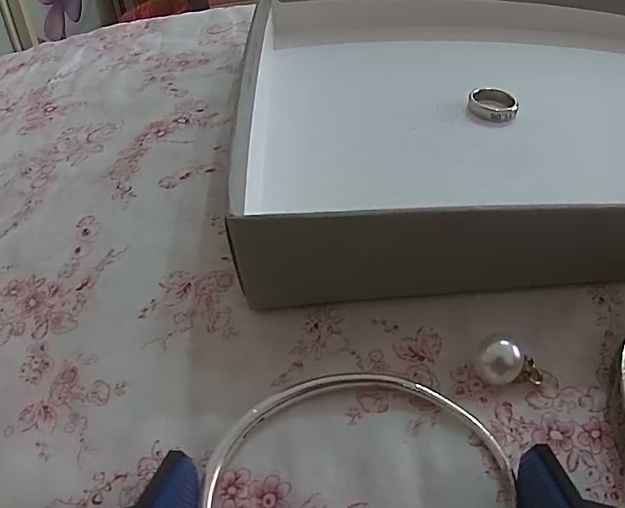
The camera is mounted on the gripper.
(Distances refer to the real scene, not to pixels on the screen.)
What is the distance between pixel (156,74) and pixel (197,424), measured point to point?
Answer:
0.216m
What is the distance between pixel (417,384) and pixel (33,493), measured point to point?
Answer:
0.106m
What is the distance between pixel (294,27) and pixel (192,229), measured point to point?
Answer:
0.160m
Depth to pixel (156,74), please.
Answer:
0.281m
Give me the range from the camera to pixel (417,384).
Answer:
0.132m
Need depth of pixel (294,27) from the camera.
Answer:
0.286m
